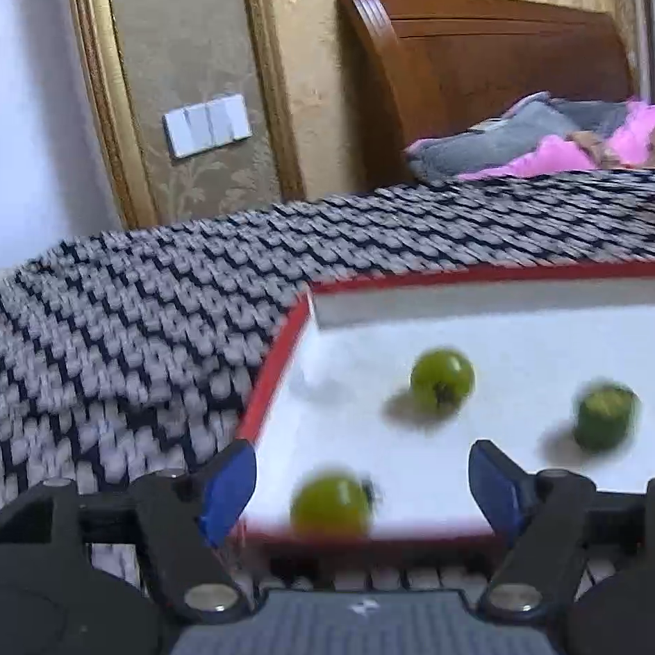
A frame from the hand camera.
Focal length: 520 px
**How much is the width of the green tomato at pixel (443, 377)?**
The width across the green tomato at pixel (443, 377) works out to 0.033 metres.

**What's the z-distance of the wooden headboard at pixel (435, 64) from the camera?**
Seen from the camera, the wooden headboard at pixel (435, 64) lies at a depth of 1.223 metres.

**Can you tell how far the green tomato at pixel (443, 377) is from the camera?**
Along the camera's viewing axis, the green tomato at pixel (443, 377) is 0.262 metres out.

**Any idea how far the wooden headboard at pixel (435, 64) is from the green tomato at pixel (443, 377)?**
Measured point to point, the wooden headboard at pixel (435, 64) and the green tomato at pixel (443, 377) are 1.198 metres apart.

